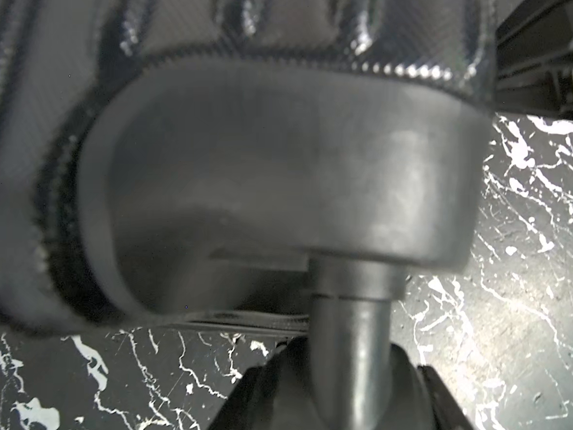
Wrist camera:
**am i right that point column 127, row 416 is further from camera than point column 539, row 324
Return a boolean.**
true

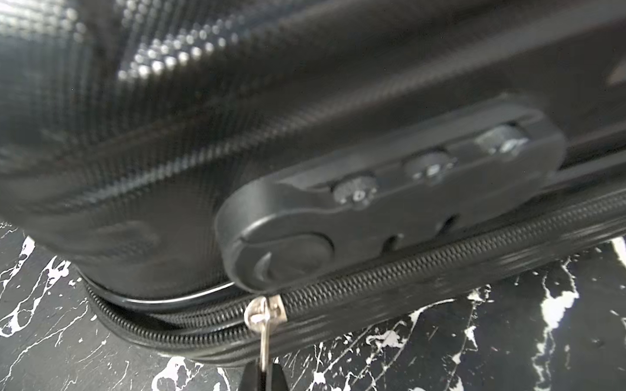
**am i right that point column 181, row 375 is further from camera than point column 107, row 168
Return a boolean.**
true

